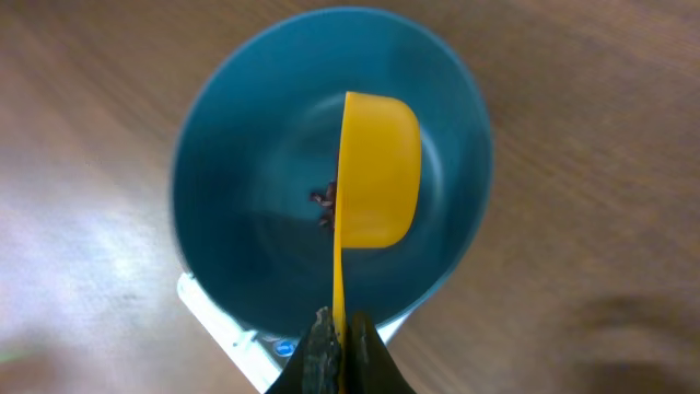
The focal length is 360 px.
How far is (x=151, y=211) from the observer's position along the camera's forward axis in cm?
32.9

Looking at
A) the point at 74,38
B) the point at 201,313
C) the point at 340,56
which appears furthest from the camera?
the point at 74,38

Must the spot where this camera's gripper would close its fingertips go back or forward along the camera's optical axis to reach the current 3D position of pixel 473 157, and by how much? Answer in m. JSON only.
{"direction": "forward", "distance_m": 0.071}

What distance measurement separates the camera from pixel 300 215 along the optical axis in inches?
9.53

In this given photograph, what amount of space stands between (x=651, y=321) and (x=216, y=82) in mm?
286

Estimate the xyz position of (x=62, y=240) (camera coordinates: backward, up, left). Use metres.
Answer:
(-0.357, -0.045, 0.288)

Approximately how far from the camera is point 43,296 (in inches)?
13.73

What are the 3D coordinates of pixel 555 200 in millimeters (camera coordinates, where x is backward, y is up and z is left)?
(-231, -3, -136)

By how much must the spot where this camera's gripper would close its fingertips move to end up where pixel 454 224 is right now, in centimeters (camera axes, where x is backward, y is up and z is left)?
(-8.4, 2.0, -5.4)

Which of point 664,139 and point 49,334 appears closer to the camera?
point 664,139

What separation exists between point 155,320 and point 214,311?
0.245 ft

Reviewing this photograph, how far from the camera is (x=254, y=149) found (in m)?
0.241

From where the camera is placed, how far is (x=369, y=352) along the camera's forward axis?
0.068 meters

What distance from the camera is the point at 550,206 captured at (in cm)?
23.0

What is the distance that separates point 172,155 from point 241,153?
0.464 ft

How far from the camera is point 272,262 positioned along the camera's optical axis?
9.07 inches

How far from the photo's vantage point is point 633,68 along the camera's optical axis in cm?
23.4

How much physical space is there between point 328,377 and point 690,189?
10.11 inches

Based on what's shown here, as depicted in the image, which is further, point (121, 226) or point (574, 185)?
point (121, 226)

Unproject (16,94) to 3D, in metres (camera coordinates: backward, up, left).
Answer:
(-0.435, 0.125, 0.407)

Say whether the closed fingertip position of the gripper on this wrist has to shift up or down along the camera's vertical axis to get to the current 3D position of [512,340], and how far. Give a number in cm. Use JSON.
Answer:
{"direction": "down", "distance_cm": 5.6}

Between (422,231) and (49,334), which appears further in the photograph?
(49,334)

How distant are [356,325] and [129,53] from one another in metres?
0.434

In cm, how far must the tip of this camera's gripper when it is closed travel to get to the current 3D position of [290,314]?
9.4

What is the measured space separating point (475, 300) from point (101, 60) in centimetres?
45.8

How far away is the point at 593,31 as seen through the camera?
0.247 m

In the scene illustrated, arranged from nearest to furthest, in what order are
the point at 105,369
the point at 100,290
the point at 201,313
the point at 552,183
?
1. the point at 552,183
2. the point at 201,313
3. the point at 105,369
4. the point at 100,290
